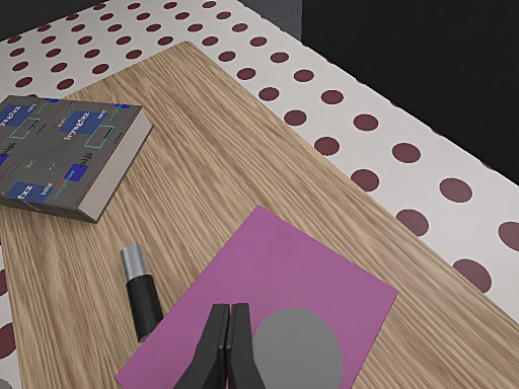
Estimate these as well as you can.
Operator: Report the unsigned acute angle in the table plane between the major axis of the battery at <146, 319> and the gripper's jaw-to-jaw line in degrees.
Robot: 65 deg
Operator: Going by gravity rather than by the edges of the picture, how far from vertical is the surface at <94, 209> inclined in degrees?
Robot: 1 deg
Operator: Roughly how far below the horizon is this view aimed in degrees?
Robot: 58 deg
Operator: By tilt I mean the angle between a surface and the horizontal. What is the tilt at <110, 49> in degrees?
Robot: 0 deg
